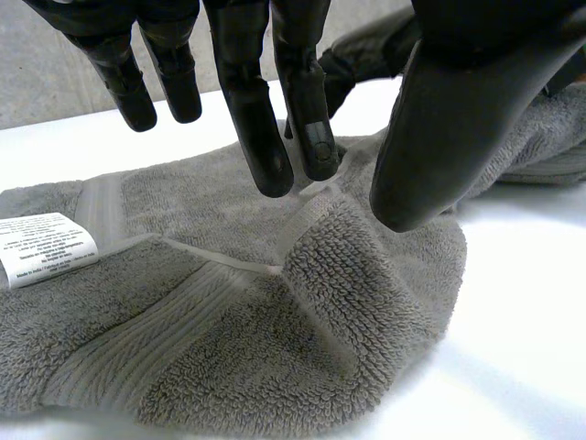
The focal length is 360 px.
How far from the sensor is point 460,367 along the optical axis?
170 mm

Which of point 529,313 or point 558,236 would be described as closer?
point 529,313

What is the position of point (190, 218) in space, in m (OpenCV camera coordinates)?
(-0.080, -0.003, 0.280)

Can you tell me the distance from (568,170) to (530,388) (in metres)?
0.20

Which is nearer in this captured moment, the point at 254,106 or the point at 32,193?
the point at 254,106

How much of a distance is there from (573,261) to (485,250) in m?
0.05

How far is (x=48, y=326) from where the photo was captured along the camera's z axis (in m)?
0.16

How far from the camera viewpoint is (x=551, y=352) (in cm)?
17.4

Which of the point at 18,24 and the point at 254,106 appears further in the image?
the point at 18,24

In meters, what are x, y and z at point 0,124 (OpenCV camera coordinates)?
(-0.482, -0.163, 0.586)

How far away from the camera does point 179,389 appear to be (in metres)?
0.15

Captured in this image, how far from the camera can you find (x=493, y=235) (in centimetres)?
25.7

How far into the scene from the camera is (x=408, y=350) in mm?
153

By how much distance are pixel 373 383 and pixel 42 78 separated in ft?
2.33

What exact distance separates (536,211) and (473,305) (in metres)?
0.13

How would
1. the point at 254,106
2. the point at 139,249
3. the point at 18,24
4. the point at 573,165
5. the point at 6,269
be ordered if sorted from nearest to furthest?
the point at 254,106
the point at 6,269
the point at 139,249
the point at 573,165
the point at 18,24

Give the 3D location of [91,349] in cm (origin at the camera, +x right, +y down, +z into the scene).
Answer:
(-9.2, 5.8, 16.2)

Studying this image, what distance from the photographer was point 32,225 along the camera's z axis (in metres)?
0.19

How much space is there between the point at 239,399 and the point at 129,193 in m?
0.23

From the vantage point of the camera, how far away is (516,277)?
0.722 feet

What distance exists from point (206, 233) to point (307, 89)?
0.499ft

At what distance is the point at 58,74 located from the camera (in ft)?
2.00

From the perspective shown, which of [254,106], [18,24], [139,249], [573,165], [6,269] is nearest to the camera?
[254,106]
